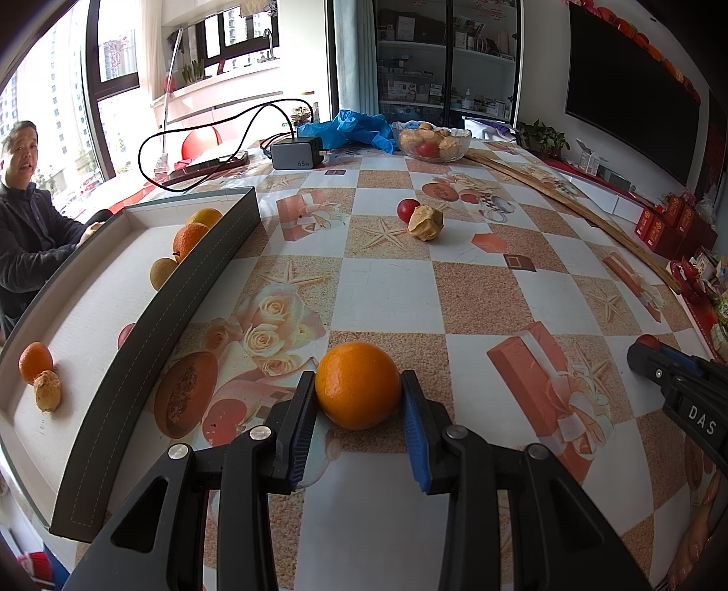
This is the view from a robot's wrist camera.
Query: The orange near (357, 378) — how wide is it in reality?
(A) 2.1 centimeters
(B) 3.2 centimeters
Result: B
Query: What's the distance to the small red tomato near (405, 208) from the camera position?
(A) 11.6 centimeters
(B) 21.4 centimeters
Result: B
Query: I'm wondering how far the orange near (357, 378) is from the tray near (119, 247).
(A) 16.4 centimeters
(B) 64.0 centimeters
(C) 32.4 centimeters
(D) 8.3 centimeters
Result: C
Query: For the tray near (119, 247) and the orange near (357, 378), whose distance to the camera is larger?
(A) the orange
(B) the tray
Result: B
